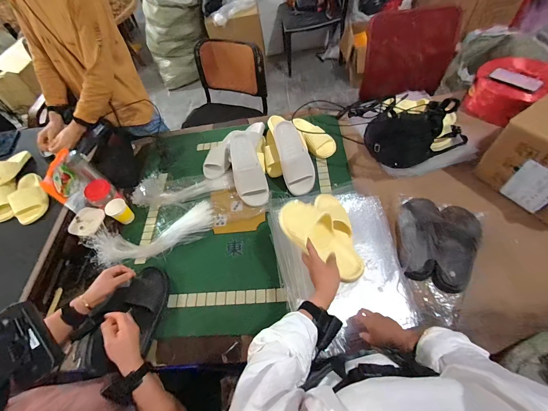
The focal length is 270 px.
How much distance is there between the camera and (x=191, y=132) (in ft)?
3.907

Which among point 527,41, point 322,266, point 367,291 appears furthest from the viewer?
point 527,41

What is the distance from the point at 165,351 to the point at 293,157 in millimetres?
707

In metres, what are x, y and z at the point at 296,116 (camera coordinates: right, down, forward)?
(0.098, -0.384, 1.150)

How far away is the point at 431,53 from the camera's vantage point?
1.233m

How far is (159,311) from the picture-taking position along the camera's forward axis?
30.59 inches

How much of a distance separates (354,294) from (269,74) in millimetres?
2013

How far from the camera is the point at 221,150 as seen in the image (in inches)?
40.18

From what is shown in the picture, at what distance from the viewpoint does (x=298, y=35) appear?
6.236ft

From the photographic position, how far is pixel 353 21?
1.858 meters

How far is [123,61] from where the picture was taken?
1008 millimetres

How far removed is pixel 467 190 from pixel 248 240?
0.733 meters

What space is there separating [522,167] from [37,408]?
1.262 m

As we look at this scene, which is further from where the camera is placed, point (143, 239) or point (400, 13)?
point (400, 13)

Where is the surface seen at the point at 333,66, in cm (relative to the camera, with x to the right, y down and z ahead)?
(46.8, -110.3, 212.4)

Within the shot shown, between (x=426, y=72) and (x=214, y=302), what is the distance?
4.588ft

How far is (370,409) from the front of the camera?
273mm

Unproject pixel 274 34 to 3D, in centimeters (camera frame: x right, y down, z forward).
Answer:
(0.2, -134.1, 210.0)

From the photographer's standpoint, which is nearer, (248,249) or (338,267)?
(338,267)

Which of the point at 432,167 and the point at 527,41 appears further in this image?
the point at 527,41

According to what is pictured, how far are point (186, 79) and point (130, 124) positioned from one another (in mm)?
1259

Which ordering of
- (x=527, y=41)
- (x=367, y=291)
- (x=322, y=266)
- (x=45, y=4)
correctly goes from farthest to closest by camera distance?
(x=527, y=41) > (x=45, y=4) > (x=367, y=291) > (x=322, y=266)

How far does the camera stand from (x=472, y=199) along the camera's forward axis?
0.882 metres
